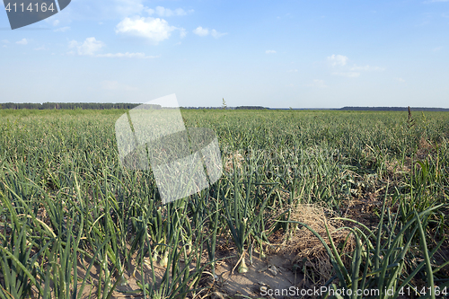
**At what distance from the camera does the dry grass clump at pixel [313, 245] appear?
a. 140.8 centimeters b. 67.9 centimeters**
a.

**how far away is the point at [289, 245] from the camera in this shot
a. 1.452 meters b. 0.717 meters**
a.

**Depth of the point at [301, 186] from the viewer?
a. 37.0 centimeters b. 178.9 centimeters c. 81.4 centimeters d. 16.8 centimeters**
b.

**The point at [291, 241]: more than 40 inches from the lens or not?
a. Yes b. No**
a.

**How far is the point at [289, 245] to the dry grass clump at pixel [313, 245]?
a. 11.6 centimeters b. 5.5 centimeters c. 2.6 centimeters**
a.

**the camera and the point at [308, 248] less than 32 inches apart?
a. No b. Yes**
a.

